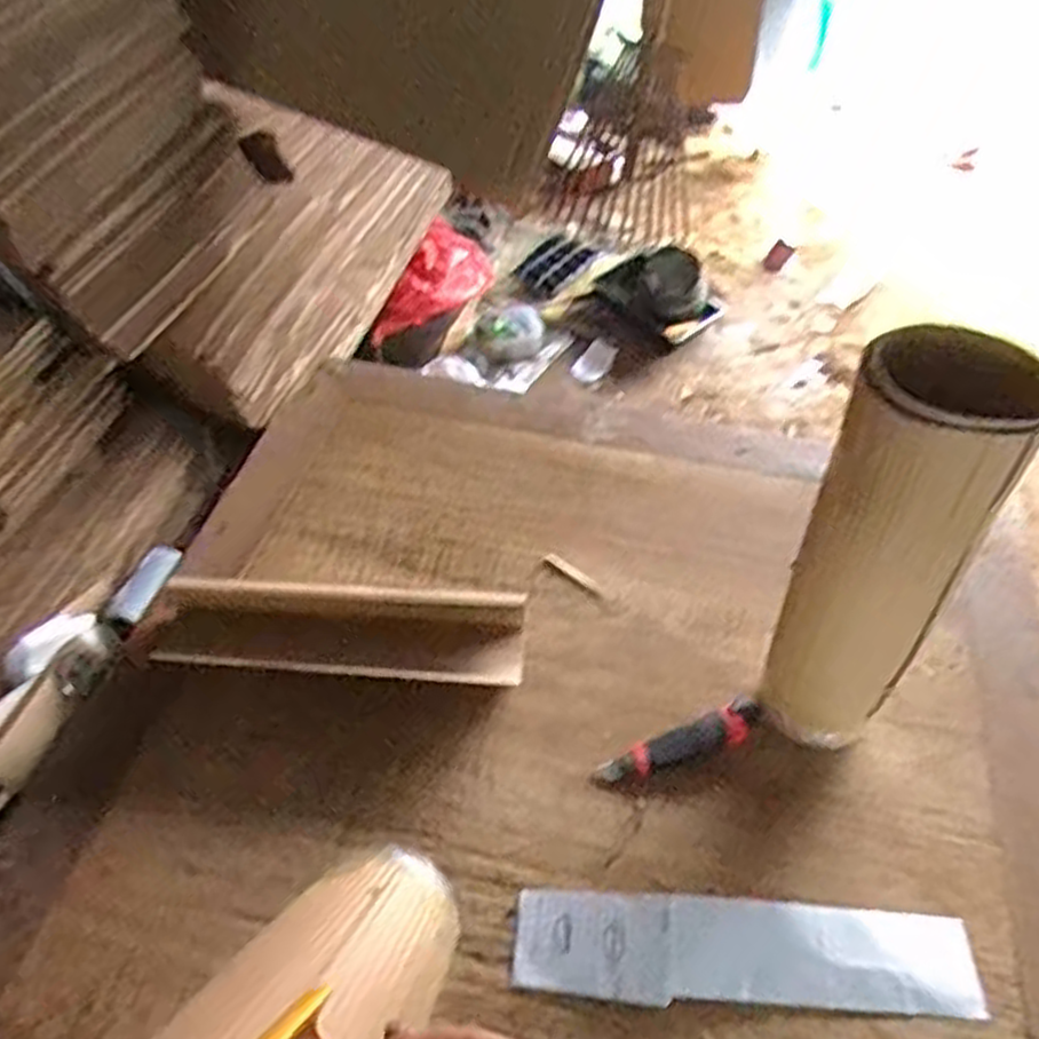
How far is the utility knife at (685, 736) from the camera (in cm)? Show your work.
Edge pixels: (594, 781), (760, 709)
True span across the line of sight ≈ 17.9 cm
Span in pixels = sqrt((760 - 594)^2 + (781 - 709)^2) = 181 px
Focal length ≈ 840 px
Depth = focal length * true span / span in pixels = 840 * 17.9 / 181 = 83.1 cm
